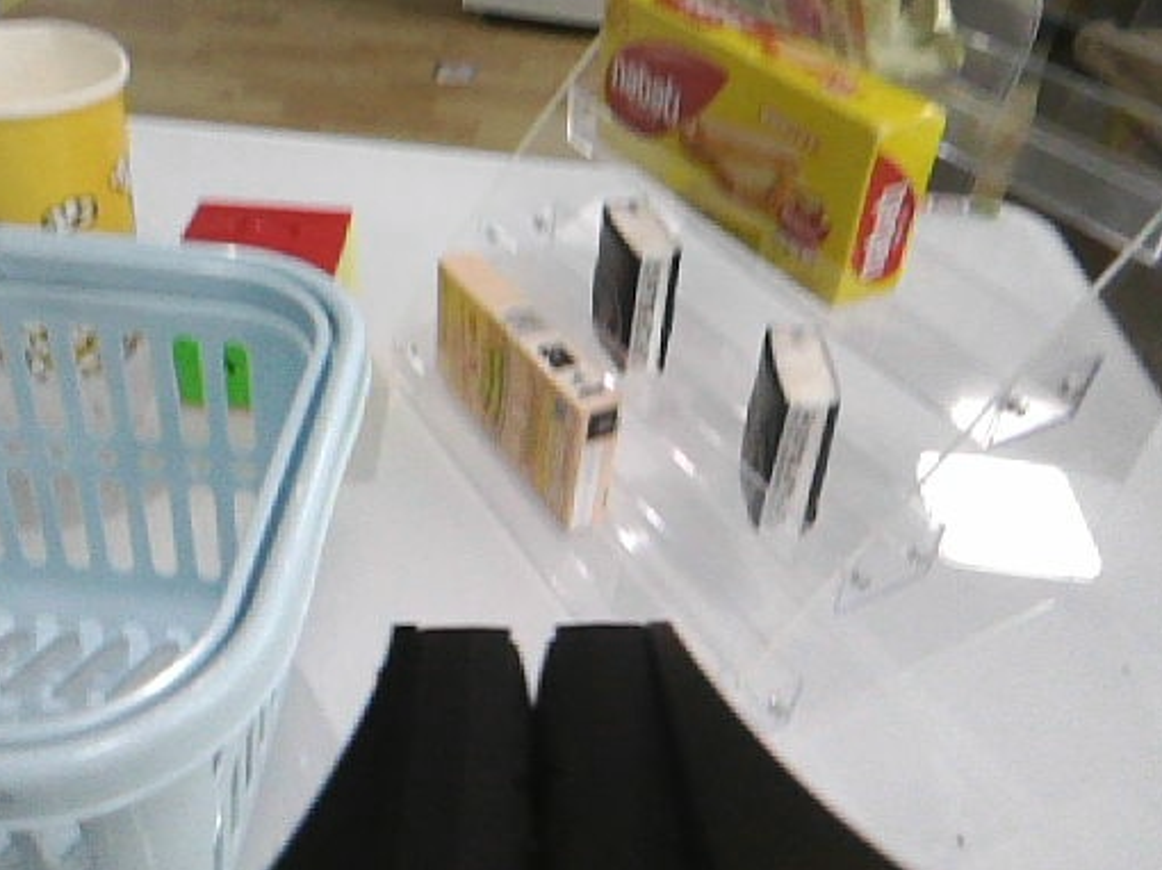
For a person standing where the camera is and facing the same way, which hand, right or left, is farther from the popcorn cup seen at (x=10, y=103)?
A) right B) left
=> A)
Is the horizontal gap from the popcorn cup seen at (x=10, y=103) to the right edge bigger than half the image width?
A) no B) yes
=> B)
